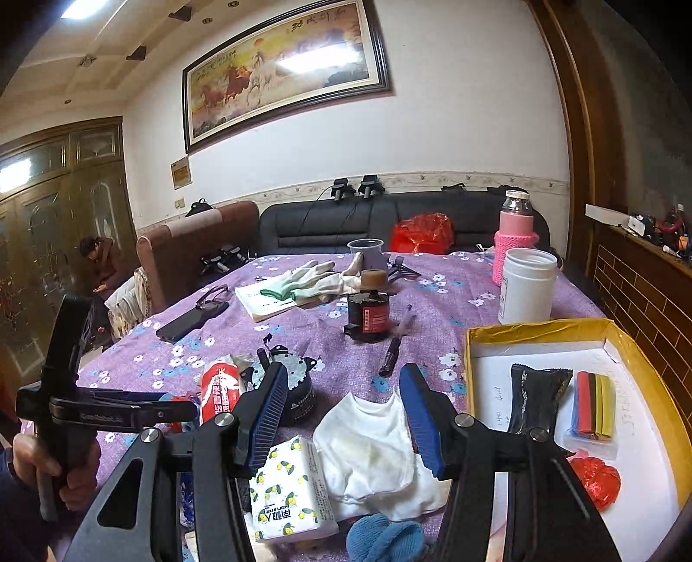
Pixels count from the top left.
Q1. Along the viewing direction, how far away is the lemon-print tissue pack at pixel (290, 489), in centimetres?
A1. 13.4 cm.

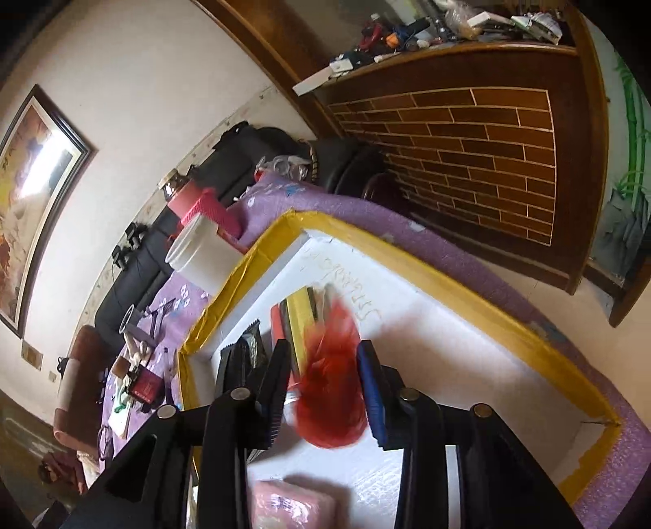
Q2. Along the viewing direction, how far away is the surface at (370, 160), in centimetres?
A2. 98.1 cm.

